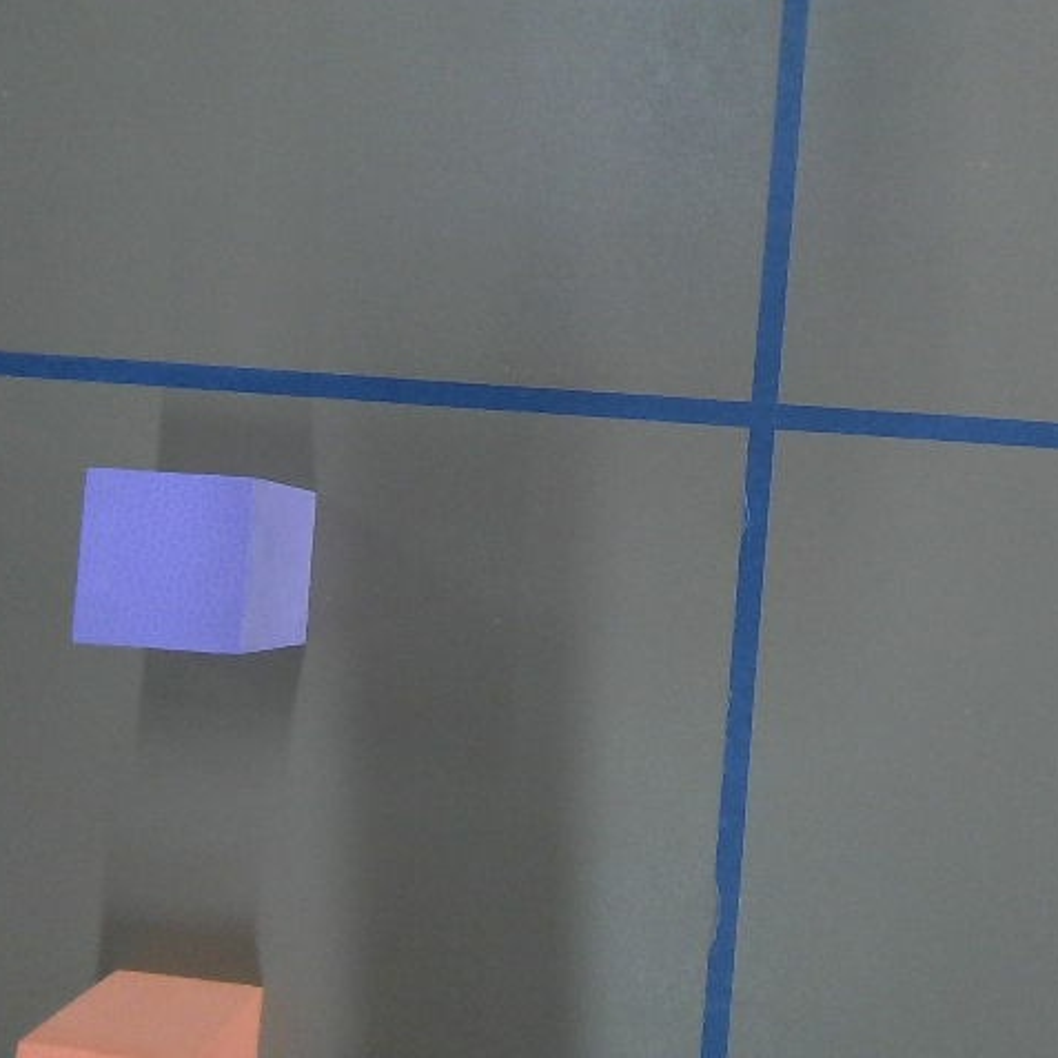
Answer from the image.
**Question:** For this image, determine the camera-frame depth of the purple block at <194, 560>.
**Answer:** 35.0 centimetres

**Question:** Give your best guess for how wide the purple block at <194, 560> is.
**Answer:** 7.9 centimetres

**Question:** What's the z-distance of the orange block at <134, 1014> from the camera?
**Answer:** 37.3 centimetres

